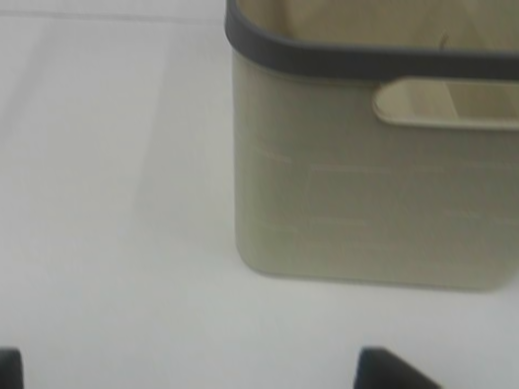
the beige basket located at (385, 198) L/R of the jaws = Right
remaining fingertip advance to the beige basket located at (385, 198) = 8.8 inches
